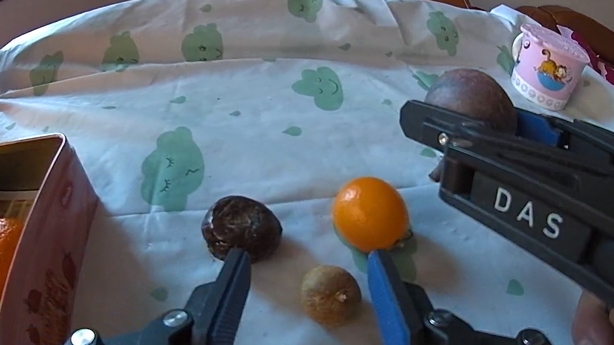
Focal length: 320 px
Can the hand, opened 0.5 in, get around the small tan fruit located at 330,293? True or false? -> False.
whats closer to the camera the small orange or the small tan fruit located at 330,293 -> small tan fruit
Based on this photo, what's the distance between the dark wrinkled fruit located at 241,228 and the small orange located at 369,212, in inches? -> 2.3
